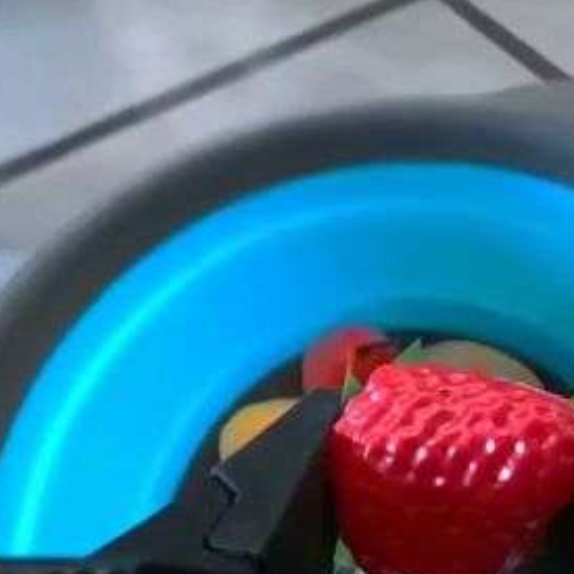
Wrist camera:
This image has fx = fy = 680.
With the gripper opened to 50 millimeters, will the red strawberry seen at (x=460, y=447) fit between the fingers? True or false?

True.

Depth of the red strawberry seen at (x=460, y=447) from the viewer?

Roughly 80 millimeters from the viewpoint.

